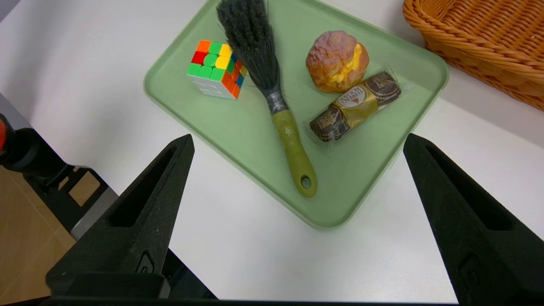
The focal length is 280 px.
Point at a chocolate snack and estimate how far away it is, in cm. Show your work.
Location: (376, 92)
Endpoints: (316, 134), (393, 79)
Size in pixels = √((393 − 316)² + (134 − 79)²) = 95 px
True size ≈ 11.4 cm
Distance = focal length × true size / size in pixels = 280 × 11.4 / 95 = 33.6 cm
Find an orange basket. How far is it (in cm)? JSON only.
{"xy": [471, 45], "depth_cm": 26.6}
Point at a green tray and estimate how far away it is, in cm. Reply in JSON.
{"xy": [231, 123], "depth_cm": 39.6}
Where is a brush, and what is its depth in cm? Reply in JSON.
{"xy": [242, 15], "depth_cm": 35.3}
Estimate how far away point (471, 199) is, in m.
0.08
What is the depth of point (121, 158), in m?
0.42
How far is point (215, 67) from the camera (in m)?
0.36
